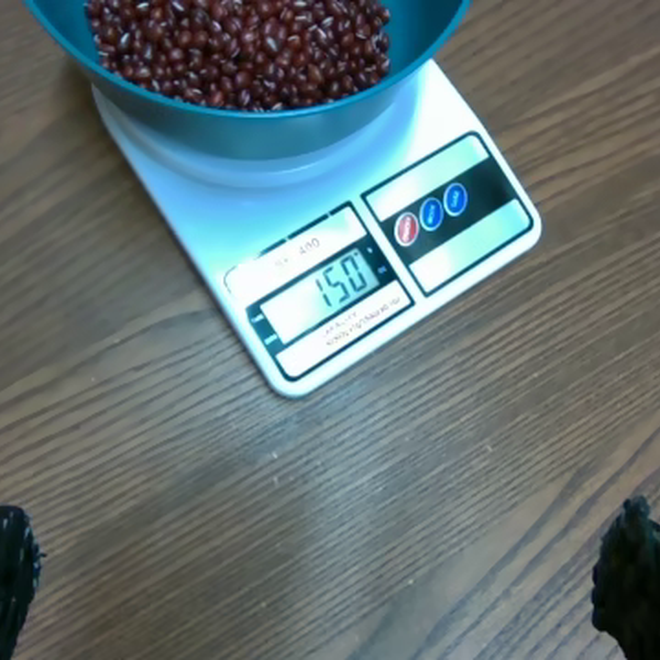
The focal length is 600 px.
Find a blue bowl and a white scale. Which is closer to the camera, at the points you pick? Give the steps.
Blue bowl: at (235, 134), depth ≈ 20.5 cm
White scale: at (340, 237), depth ≈ 26.7 cm
Depths: 20.5 < 26.7
Closer to the camera: blue bowl
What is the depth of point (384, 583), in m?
0.256
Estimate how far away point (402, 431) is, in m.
0.271
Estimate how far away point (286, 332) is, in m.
0.258
